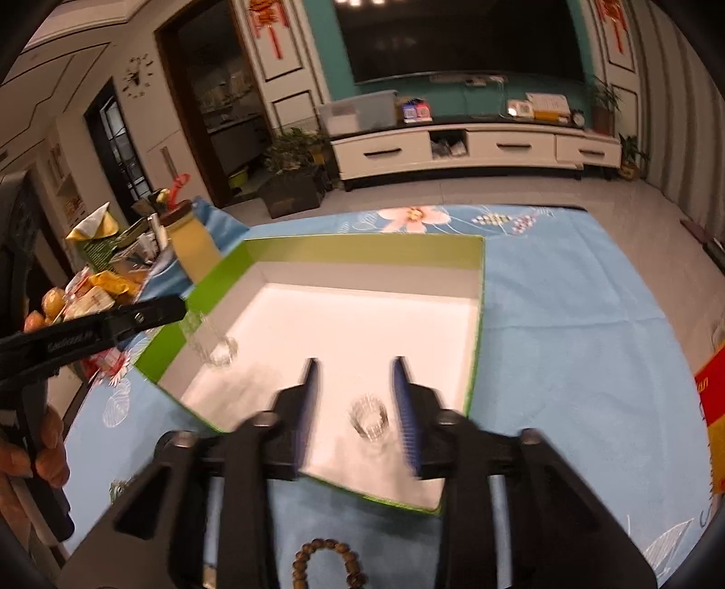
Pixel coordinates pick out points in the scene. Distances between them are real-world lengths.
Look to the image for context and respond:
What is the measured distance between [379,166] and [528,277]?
1588mm

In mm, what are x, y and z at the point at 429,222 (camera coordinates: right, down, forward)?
(105, -107, 396)

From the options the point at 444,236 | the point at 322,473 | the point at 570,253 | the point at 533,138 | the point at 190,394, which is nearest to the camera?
the point at 322,473

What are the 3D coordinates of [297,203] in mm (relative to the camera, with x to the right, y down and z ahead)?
(-395, -597, 1735)

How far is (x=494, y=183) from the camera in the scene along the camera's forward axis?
150.2 centimetres

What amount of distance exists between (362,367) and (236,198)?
2.82 m

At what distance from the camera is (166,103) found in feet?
5.39

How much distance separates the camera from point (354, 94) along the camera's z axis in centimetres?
158.6

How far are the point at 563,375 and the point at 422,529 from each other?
0.16 metres

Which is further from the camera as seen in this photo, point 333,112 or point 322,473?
point 333,112

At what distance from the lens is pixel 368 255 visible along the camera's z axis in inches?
10.73

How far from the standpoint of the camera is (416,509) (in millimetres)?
87

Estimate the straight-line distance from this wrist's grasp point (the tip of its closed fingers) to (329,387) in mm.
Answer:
110

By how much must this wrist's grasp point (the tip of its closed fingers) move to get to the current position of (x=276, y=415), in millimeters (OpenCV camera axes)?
(-26, 1, -51)

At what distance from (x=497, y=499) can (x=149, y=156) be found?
11.128 ft

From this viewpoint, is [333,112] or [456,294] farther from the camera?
[333,112]

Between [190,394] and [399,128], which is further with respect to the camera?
[399,128]

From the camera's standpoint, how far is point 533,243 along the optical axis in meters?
0.31

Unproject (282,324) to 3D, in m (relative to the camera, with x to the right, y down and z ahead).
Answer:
(-0.083, 0.032, 0.301)

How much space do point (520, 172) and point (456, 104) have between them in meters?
0.64

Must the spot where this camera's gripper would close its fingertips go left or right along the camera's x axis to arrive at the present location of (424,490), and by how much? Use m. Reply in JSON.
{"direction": "right", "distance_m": 0.043}

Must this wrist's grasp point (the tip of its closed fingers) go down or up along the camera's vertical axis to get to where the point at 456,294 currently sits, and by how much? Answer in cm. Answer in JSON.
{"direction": "up", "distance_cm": 3.7}

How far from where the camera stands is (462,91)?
4.691ft

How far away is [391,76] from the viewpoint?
4.651 feet

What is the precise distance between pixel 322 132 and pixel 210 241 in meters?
1.71

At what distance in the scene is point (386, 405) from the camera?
0.665 ft

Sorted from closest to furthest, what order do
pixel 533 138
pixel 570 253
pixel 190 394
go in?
1. pixel 190 394
2. pixel 570 253
3. pixel 533 138
